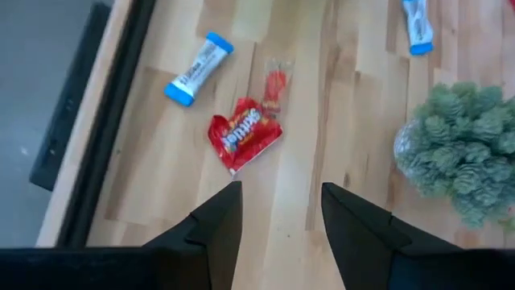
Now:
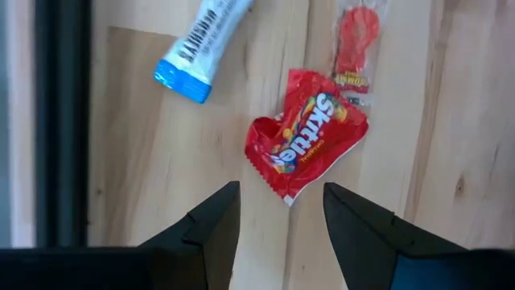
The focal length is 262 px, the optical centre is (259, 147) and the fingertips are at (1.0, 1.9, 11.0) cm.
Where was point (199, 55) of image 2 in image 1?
[190, 82]
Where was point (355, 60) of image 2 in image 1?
[273, 96]
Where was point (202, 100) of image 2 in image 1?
[188, 104]
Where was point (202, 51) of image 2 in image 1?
[191, 80]
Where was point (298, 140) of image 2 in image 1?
[238, 129]
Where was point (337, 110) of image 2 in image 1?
[262, 118]
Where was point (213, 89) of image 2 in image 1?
[195, 101]
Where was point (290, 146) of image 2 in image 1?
[233, 132]
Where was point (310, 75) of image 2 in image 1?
[248, 99]
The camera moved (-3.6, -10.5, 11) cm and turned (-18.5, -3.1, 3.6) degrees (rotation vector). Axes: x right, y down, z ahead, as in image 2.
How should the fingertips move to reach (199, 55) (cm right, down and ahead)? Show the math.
Match in image 1: (190, 82)
Lens distortion: small
Without the rotation = (190, 82) rotated by (18.5, 3.1, -3.6) degrees = (189, -13)
Shift in y = -13 - 55 = -68 px
Pixels from centre = -13 - 147 = -160 px
Depth = (focal length * move down - pixels from centre * move ahead) / shift = (262 * (-10.5) - (-160) * 11) / (-68) = (-2751 - (-1760)) / (-68) = -991 / (-68) = 14.6 cm
Right of the camera = (x - centre x) * depth / focal length = (199 - 259) * 14.6 / 262 = -3.3 cm
Down from the camera = (y - centre y) * depth / focal length = (55 - 147) * 14.6 / 262 = -5.1 cm
From the fingertips = (right, down, depth) - fingertips = (-3.3, -5.1, 14.6) - (1.0, 1.9, 11.0) = (-4.3, -7.0, 3.6) cm
Between the fingers? no
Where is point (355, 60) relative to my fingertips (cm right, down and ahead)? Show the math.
Match in image 1: (273, 96)
Lens distortion: small
Without the rotation = (273, 96) rotated by (18.5, 3.1, -3.6) degrees = (284, -3)
Shift in x = 284 - 355 = -71 px
Pixels from centre = 284 - 259 = 25 px
Depth = (focal length * move right - pixels from centre * move ahead) / shift = (262 * (-3.6) - 25 * 11) / (-71) = (-943.2 - 275) / (-71) = -1218.2 / (-71) = 17.2 cm
Right of the camera = (x - centre x) * depth / focal length = (355 - 259) * 17.2 / 262 = 6.3 cm
Down from the camera = (y - centre y) * depth / focal length = (60 - 147) * 17.2 / 262 = -5.7 cm
From the fingertips = (right, down, depth) - fingertips = (6.3, -5.7, 17.2) - (1.0, 1.9, 11.0) = (5.3, -7.6, 6.2) cm
Between the fingers? no
